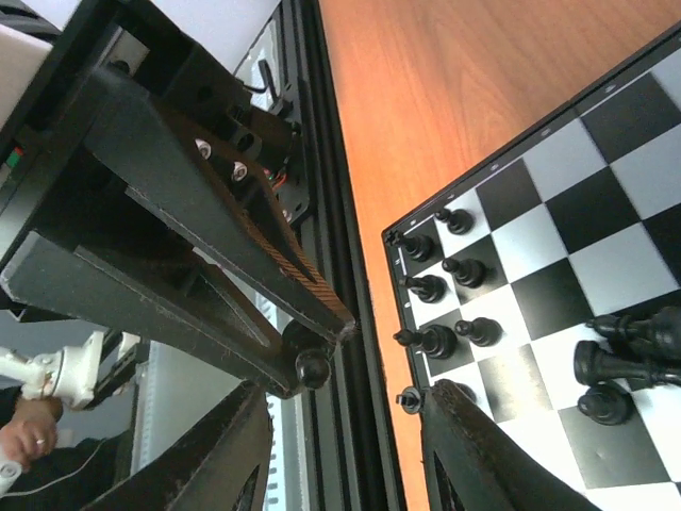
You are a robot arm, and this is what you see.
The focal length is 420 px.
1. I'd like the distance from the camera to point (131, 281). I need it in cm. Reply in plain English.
About 10.3 centimeters.
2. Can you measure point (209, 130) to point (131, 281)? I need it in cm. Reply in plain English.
Close to 6.6 centimeters.
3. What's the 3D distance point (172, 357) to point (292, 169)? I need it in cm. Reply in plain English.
approx 34.4 centimeters
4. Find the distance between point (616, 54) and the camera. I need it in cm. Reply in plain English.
21.5 centimeters or so.
